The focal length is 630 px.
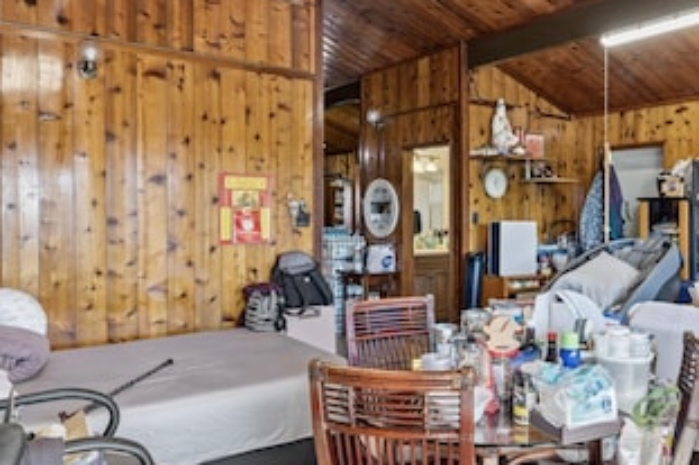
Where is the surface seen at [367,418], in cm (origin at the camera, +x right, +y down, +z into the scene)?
(6, 48, 163)

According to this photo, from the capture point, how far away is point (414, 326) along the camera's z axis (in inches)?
107

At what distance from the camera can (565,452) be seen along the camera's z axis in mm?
2147

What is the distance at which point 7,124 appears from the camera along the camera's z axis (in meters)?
4.41

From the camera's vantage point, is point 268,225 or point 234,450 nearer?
point 234,450

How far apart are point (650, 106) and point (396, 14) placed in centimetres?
282

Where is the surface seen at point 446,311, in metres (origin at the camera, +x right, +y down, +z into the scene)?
(1.12, 0.88, 6.94)

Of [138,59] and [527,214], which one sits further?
[527,214]

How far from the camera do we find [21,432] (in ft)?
5.16

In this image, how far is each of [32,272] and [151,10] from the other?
1995mm

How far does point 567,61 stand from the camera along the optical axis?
619 centimetres

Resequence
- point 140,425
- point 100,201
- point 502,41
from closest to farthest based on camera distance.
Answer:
point 140,425 → point 100,201 → point 502,41

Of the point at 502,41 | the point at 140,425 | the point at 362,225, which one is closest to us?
the point at 140,425

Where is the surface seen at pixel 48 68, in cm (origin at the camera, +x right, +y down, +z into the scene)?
(-189, -106, 453)

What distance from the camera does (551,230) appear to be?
7.22 m

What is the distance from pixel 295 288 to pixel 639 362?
3.49 metres

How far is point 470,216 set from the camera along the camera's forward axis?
21.5 ft

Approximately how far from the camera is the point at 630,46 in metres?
5.51

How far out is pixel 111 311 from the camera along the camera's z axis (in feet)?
15.3

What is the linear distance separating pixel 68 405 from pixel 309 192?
281cm

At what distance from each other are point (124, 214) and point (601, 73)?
4606mm

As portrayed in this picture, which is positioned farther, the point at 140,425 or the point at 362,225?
the point at 362,225

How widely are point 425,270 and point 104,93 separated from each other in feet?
12.4
